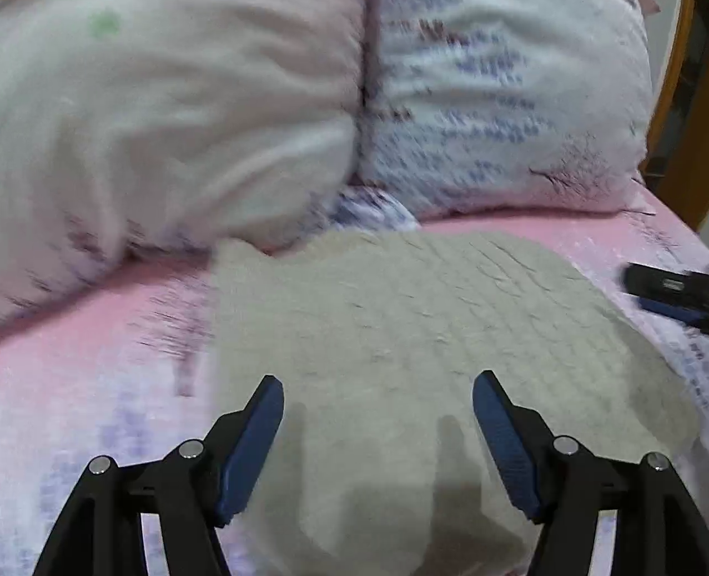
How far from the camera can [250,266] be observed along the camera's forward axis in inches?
9.39

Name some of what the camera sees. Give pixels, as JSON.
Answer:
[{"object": "small beige-grey garment", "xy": [408, 352]}, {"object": "pink flowered bedsheet", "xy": [64, 402]}]

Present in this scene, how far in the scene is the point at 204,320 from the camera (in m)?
0.23

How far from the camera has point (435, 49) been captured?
0.790 ft

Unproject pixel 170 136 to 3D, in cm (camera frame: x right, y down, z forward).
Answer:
(-12.1, -9.8, 18.4)

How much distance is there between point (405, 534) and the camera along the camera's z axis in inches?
4.16

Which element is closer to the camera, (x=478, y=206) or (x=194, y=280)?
(x=194, y=280)

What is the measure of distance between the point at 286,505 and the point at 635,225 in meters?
0.50

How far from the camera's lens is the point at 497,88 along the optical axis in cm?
24.7

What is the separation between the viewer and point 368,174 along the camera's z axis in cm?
31.0

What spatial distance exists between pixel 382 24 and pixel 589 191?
0.944 feet

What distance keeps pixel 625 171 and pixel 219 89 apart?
0.44 m

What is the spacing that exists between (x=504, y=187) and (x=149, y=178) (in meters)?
0.30

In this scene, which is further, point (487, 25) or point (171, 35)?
point (487, 25)

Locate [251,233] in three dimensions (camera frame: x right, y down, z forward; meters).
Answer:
(-0.082, -0.043, 0.260)

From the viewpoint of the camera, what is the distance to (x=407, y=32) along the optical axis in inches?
9.47

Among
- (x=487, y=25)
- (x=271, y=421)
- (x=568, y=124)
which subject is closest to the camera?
(x=271, y=421)

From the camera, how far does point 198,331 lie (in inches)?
8.59
